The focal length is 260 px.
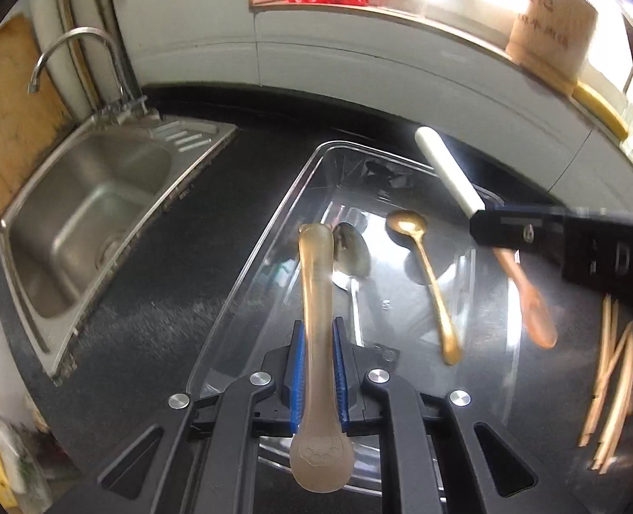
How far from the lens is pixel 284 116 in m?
0.345

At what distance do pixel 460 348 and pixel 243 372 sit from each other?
17.3cm

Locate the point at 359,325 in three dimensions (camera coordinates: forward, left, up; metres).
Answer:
(0.198, -0.034, -0.053)

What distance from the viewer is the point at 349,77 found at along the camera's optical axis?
0.272 metres

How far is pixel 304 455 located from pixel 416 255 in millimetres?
192

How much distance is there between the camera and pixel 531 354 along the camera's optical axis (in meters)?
0.184

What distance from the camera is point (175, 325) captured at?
19.3 cm

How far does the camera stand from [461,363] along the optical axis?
182mm

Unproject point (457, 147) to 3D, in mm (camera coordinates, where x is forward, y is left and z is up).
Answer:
(275, -176, 138)

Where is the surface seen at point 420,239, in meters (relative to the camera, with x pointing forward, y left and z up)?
(0.233, -0.097, 0.016)

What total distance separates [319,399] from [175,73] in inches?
21.32

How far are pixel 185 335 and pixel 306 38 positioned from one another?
353 millimetres

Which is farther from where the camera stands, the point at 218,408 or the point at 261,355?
the point at 261,355

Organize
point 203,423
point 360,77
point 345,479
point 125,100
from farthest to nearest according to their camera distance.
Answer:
point 125,100 > point 360,77 > point 345,479 > point 203,423

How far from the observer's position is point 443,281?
0.715 ft

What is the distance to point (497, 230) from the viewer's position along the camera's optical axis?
0.313 feet

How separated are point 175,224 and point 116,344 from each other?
0.135 meters

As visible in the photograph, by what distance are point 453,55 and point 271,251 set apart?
0.278 m

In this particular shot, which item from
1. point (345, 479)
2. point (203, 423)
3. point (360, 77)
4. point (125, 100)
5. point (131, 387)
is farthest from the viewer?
point (125, 100)

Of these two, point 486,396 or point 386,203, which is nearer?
point 486,396

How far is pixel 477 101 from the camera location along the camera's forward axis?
220mm

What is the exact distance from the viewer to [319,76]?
0.286 meters

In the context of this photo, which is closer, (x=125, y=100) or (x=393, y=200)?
(x=393, y=200)
